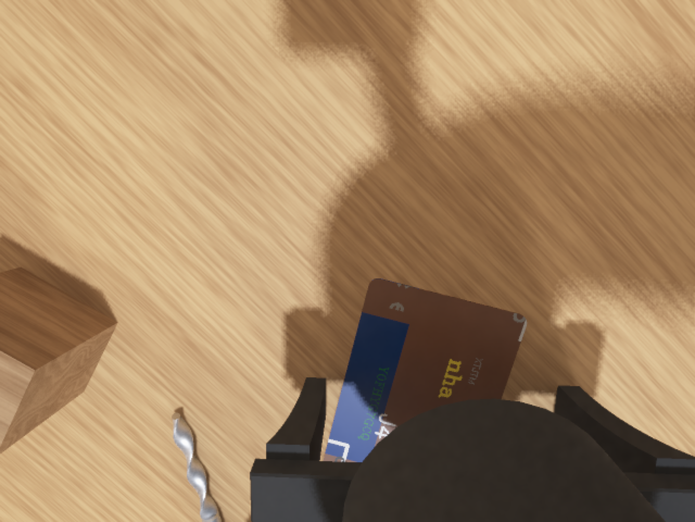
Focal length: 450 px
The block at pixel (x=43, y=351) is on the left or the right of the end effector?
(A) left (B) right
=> (A)
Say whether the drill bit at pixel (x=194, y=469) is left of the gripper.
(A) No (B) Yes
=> (B)
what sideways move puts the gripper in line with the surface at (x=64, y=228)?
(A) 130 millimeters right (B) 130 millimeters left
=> (B)
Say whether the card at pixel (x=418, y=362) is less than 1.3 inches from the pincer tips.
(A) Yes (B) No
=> (A)
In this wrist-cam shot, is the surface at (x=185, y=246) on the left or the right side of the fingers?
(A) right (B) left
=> (B)
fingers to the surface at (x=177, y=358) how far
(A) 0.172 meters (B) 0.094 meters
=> (B)
